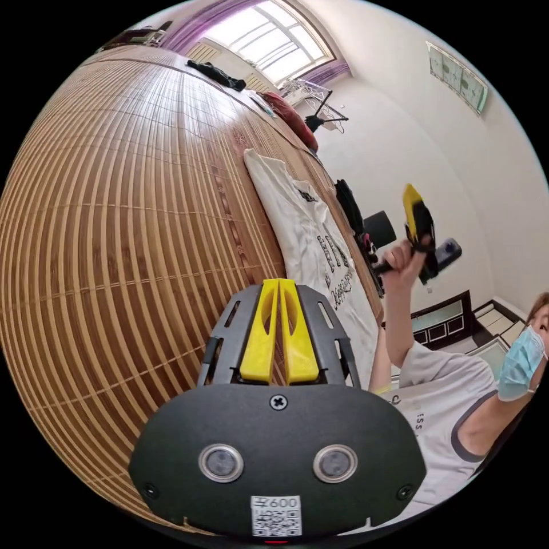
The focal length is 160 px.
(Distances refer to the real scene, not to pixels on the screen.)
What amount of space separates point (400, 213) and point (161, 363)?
360.2 centimetres

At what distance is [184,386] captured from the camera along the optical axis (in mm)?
115

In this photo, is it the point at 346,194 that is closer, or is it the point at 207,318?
the point at 207,318

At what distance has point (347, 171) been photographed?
8.802 feet

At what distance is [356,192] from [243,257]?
134.90 inches

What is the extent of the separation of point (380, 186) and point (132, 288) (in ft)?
11.929

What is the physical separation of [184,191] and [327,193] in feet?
3.157

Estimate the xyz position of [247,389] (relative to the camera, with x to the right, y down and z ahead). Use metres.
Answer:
(-0.010, 0.039, 0.049)

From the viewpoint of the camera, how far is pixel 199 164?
20.8 centimetres

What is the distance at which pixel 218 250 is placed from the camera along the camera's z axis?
209 mm

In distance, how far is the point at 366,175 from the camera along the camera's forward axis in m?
2.514

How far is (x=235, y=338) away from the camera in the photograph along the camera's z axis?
0.251ft

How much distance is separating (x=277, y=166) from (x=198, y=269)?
449 mm

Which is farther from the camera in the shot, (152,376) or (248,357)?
(152,376)

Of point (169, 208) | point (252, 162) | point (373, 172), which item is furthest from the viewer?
point (373, 172)

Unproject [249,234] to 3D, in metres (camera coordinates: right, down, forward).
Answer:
(-0.047, -0.076, 0.269)

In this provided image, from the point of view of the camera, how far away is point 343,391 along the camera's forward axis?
4.8 cm

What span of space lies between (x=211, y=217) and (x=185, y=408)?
22.8 centimetres

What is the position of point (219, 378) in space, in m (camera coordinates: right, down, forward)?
(-0.024, 0.042, 0.058)

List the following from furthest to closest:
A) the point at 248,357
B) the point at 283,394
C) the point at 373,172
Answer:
the point at 373,172
the point at 248,357
the point at 283,394

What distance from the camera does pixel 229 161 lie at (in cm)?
28.0

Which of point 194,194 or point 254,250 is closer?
point 194,194

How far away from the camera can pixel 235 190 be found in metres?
0.276
